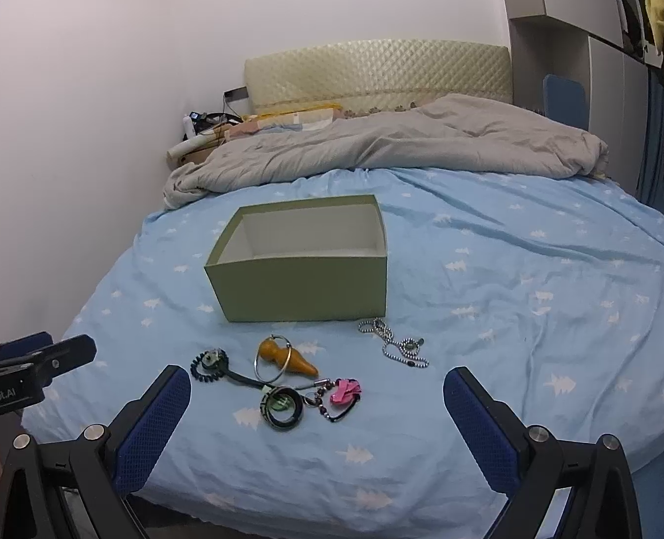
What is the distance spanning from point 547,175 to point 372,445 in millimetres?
940

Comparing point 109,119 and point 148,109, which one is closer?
point 109,119

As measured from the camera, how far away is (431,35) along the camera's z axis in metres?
1.442

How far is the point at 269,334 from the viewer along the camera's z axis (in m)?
0.415

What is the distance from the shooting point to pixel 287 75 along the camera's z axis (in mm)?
1628

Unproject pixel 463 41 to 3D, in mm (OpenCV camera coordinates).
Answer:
(862, -1452, 1383)

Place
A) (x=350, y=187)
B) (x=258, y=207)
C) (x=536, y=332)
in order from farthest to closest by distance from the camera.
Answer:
(x=350, y=187) > (x=258, y=207) > (x=536, y=332)

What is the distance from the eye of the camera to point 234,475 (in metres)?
0.259

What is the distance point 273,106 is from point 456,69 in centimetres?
121.0

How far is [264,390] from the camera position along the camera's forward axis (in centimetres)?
33.7

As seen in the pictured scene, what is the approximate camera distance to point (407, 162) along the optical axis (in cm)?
84.0

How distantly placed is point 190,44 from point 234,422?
7.608 feet

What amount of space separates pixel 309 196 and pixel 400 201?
0.237m

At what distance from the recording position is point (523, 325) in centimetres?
35.6

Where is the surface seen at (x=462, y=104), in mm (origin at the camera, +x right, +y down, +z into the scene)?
(620, -772, 1170)

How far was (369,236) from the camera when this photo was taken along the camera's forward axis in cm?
54.0

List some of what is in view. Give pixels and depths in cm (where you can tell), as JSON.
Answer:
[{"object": "patterned ring bracelet", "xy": [281, 407]}, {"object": "pink charm", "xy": [345, 390], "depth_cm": 31.3}, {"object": "orange gourd pendant", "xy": [287, 354], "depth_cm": 35.4}, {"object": "rumpled grey duvet", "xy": [391, 145], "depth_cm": 83.5}, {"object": "silver bead chain", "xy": [392, 341]}]

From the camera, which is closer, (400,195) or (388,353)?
(388,353)
